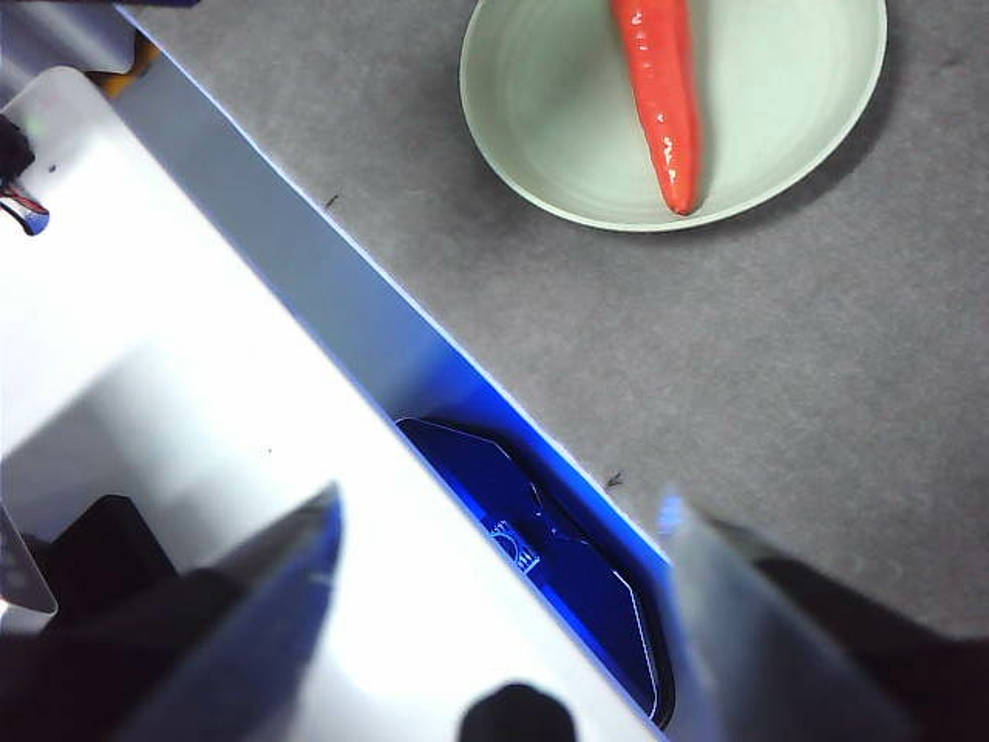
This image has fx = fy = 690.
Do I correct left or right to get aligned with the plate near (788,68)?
Right
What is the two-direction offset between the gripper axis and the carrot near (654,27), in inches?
2.7 in to the right and 4.1 in up
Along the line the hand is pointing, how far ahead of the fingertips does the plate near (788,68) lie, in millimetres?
250 mm
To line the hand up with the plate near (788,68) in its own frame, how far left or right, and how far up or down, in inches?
5.4 in to the right and 3.4 in up
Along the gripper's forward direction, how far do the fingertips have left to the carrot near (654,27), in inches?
9.8 in
